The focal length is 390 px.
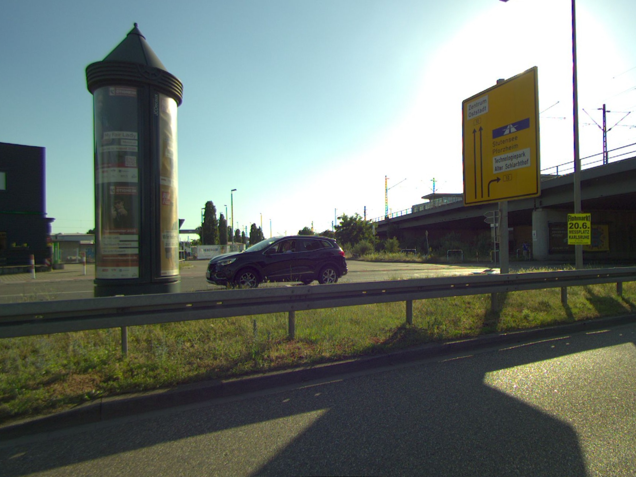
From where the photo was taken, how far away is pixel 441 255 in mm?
34099

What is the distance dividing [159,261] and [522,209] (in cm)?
4540

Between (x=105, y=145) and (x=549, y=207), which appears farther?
(x=549, y=207)

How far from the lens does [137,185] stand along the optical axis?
24.3ft

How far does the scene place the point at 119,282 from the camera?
729cm

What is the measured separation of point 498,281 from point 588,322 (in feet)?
5.56

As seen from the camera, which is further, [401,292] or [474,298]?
[474,298]

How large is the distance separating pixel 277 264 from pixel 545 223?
108 ft

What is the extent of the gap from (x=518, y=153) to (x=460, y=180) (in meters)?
2.11

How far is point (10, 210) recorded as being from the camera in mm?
24443

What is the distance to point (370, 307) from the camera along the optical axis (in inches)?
271

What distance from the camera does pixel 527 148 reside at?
9.31 m

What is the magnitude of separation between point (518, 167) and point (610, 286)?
406 cm

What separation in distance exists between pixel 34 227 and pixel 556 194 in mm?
40064

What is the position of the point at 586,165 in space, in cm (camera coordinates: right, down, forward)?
(2021, -531, 2833)

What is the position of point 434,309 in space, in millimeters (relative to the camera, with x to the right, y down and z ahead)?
(1956, 1139, 6429)

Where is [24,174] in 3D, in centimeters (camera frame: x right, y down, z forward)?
(-1769, -371, 2482)

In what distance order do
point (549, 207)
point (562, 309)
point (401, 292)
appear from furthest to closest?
point (549, 207) > point (562, 309) > point (401, 292)

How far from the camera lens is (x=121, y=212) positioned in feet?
24.2

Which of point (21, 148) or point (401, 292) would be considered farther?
point (21, 148)

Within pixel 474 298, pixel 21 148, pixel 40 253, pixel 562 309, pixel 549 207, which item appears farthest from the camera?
pixel 549 207

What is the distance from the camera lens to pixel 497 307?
709 cm

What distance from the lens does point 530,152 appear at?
921 cm
